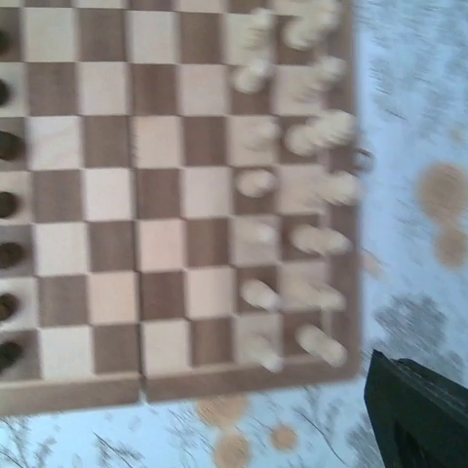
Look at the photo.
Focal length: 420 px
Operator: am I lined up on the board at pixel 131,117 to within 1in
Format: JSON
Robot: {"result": false}
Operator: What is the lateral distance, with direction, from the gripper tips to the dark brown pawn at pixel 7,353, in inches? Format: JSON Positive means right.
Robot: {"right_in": -4.0}
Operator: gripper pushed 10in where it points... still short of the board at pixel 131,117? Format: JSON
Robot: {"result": false}
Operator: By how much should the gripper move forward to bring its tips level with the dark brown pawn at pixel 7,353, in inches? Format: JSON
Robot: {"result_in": 4.5}
